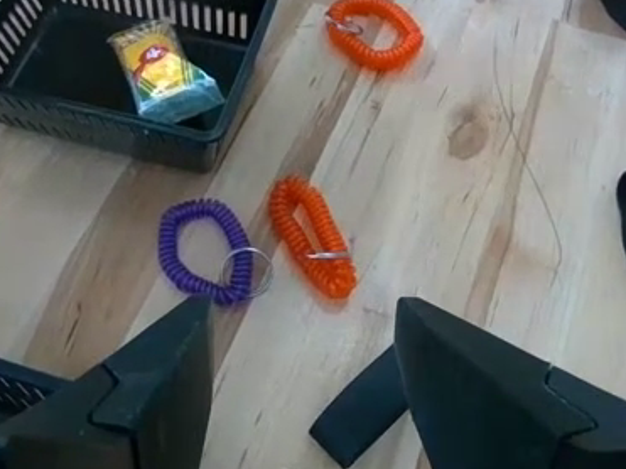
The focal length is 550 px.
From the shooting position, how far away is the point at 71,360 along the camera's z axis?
227 mm

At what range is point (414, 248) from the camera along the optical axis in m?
0.26

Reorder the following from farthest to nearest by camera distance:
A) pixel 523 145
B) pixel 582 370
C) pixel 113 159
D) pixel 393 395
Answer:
pixel 523 145
pixel 113 159
pixel 582 370
pixel 393 395

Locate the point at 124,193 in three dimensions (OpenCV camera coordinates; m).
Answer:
(-0.094, -0.021, 0.263)

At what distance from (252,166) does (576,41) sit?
0.20m

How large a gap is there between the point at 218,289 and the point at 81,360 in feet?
0.22

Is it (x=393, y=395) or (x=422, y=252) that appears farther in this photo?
(x=422, y=252)

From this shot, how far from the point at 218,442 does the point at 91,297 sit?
0.09 meters

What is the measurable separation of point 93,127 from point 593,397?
22.3 centimetres

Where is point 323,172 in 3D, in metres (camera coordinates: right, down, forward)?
(0.004, -0.031, 0.277)

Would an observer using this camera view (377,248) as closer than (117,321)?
No

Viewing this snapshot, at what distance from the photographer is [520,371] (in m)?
0.08

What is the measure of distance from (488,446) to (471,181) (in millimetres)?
219

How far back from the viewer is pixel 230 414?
0.22 meters

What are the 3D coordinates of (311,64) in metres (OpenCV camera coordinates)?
(-0.002, -0.095, 0.306)

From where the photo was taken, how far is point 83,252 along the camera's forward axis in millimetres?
248

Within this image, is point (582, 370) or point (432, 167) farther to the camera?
point (432, 167)

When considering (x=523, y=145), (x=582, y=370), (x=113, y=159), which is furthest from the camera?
(x=523, y=145)

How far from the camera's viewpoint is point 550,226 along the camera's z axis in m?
0.27

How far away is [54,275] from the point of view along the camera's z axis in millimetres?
242

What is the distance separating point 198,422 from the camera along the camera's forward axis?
0.291ft

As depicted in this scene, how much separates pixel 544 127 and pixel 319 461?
0.20 meters

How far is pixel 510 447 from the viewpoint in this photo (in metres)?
0.07
